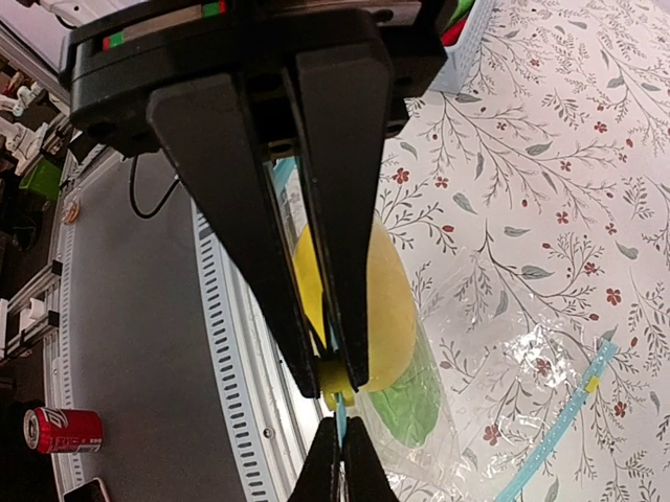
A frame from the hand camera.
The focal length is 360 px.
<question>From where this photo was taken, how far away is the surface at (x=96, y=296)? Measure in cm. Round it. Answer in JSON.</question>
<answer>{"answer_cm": 50}</answer>
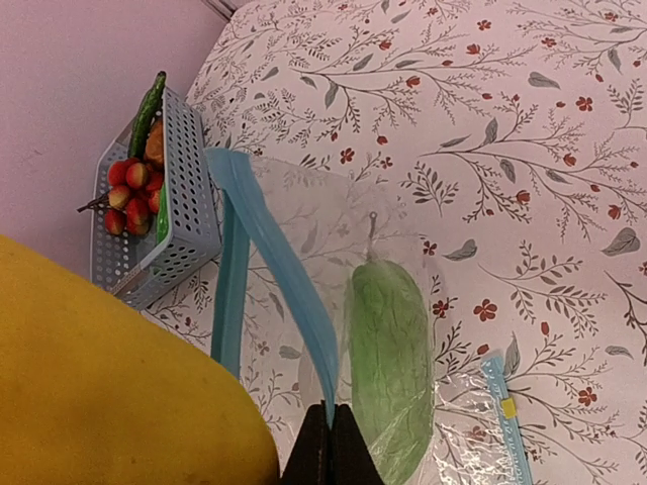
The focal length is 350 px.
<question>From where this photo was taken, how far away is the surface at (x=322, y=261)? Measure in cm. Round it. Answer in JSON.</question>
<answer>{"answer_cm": 32}</answer>
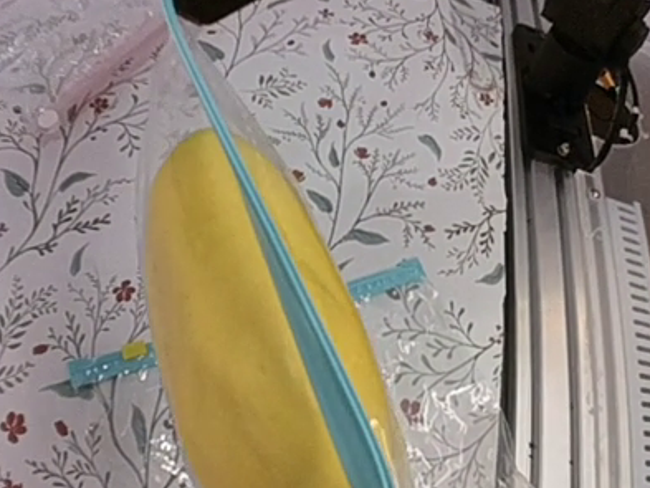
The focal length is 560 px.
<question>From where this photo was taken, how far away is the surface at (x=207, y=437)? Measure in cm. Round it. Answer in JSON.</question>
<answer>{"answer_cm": 13}</answer>
